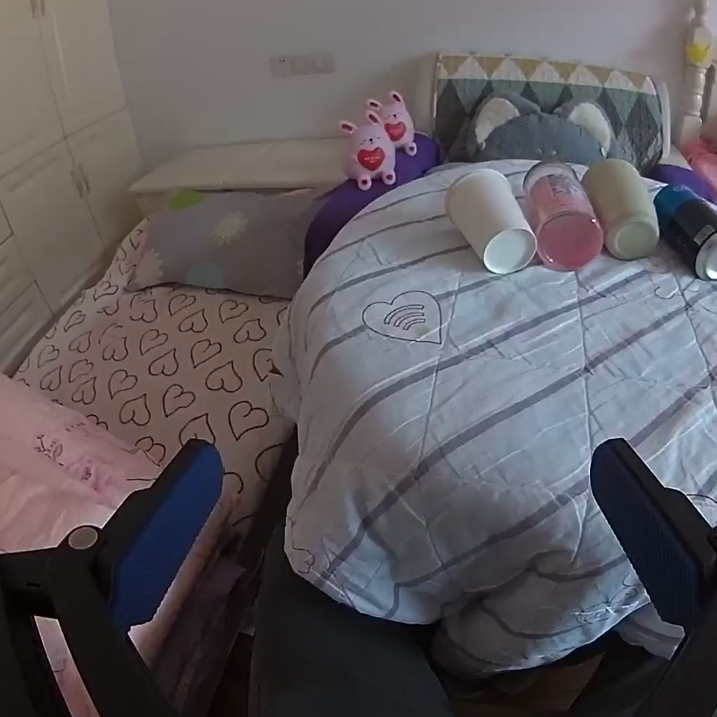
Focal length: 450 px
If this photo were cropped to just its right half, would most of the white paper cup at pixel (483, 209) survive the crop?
yes
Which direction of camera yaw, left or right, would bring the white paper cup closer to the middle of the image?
right
